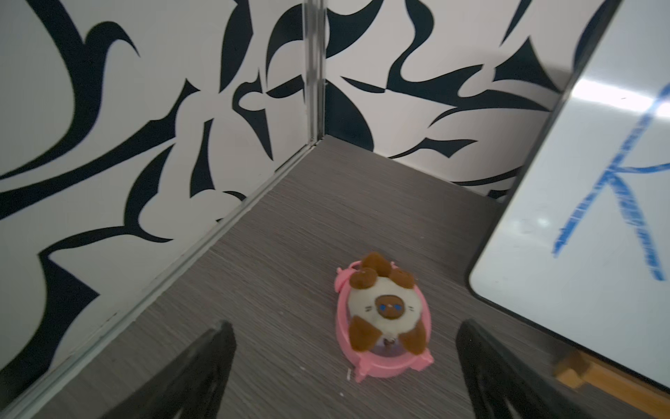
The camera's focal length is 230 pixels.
depth order the pink dish at <377, 366> vs point <547, 339> - farther	Point <547, 339>
viewer distance to point <546, 51>	34.5 centimetres
which nearer point <148, 379> vs point <172, 390>	Point <172, 390>
camera range to the cream-and-brown plush cat at <384, 308>	23.1 centimetres
distance camera to point <222, 155>	39.6 centimetres
